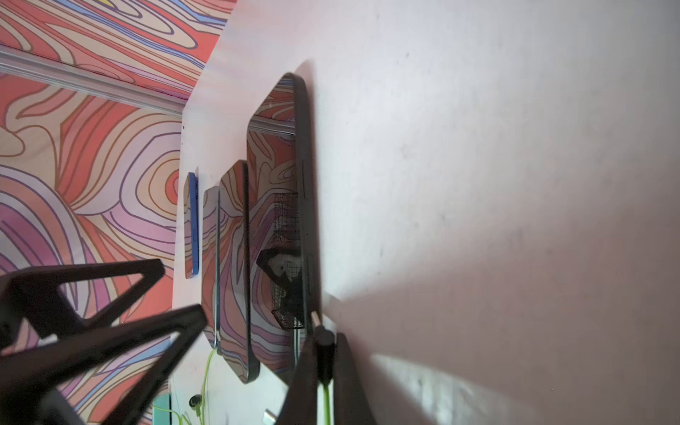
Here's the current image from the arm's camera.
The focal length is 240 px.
How far away from the viewer does the spot at pixel (139, 32) sit? Reply in plain English. Along the camera's viewing axis, the spot at pixel (139, 32) is 37.2 cm out.
Which object lies further away from the lens, the spot at pixel (92, 391) or the spot at pixel (404, 17)? Reply in plain English. Between the spot at pixel (92, 391) and the spot at pixel (404, 17), the one lying at greater depth is the spot at pixel (92, 391).
Depth of the spot at pixel (91, 221) from the viewer? Reply in plain English. Along the camera's viewing axis, the spot at pixel (91, 221) is 52.4 cm out.
Depth reading at the spot at pixel (328, 105)? Reply in plain English. From where the picture was taken, the spot at pixel (328, 105) is about 11.3 cm away.
The spot at pixel (469, 179) or the spot at pixel (284, 82): which one is nearer the camera? Reply in plain English. Of the two, the spot at pixel (469, 179) and the spot at pixel (284, 82), the one nearest the camera is the spot at pixel (469, 179).
Between the spot at pixel (404, 17) and the spot at pixel (328, 105), what's the distance? Reply in plain English. From the spot at pixel (404, 17) to the spot at pixel (328, 105) it is 4.4 cm.
Distance between the spot at pixel (139, 32) and the spot at pixel (284, 82) please
Reply in plain English. Straight-line distance, the spot at pixel (139, 32) to the spot at pixel (284, 82): 41.5 cm.
